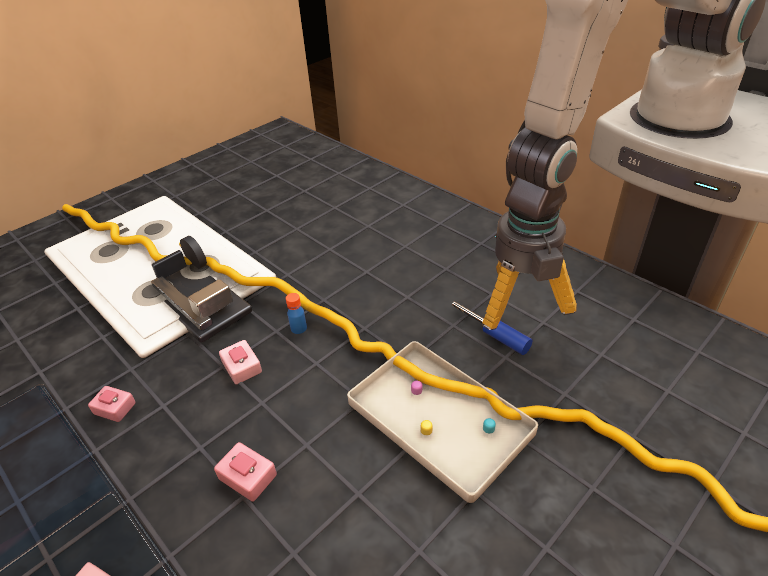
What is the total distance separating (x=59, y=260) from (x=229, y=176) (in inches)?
15.92

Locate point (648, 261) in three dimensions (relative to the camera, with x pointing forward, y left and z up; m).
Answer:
(1.294, -0.604, 0.060)

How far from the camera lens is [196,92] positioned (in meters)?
2.101

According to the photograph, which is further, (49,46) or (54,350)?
(49,46)

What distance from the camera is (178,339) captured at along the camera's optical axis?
0.904 metres

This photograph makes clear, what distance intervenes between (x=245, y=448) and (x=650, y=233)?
990 mm

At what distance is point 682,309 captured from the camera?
90.7cm

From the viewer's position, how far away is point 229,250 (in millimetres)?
1045

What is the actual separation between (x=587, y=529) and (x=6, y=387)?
83.4cm

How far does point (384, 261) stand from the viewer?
103.0 centimetres

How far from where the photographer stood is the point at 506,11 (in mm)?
1826

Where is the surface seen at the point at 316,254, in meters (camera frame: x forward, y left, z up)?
(1.061, 0.126, 0.063)

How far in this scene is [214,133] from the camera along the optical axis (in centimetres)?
223.0

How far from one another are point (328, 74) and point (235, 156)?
8.570 ft

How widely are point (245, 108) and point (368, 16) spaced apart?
615 millimetres

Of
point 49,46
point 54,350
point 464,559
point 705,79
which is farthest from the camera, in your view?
point 49,46

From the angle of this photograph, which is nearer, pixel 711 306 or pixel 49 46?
pixel 711 306

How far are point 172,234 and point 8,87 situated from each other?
1.037 metres

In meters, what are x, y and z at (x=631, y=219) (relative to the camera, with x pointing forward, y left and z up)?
(1.272, -0.555, 0.154)

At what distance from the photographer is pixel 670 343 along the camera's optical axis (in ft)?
2.802

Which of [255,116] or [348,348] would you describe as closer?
[348,348]

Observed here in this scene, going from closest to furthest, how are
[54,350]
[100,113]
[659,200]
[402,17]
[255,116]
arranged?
1. [54,350]
2. [659,200]
3. [100,113]
4. [402,17]
5. [255,116]

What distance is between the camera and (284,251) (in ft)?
3.519
